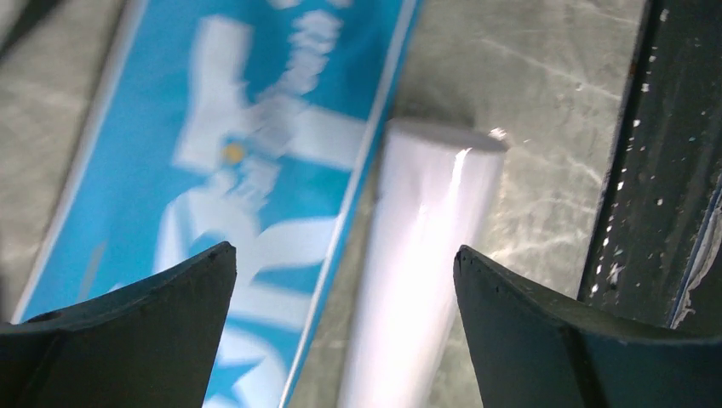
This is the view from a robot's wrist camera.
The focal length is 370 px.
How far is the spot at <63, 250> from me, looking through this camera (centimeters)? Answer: Around 24.7 centimeters.
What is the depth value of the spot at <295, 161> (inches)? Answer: Around 8.0 inches.
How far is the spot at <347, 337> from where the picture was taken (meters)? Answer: Around 0.301 meters.
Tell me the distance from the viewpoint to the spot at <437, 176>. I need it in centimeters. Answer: Around 17.7 centimeters.
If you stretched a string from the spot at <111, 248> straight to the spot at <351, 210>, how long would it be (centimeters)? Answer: Around 15.8 centimeters.
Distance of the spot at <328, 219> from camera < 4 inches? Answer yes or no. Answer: No.
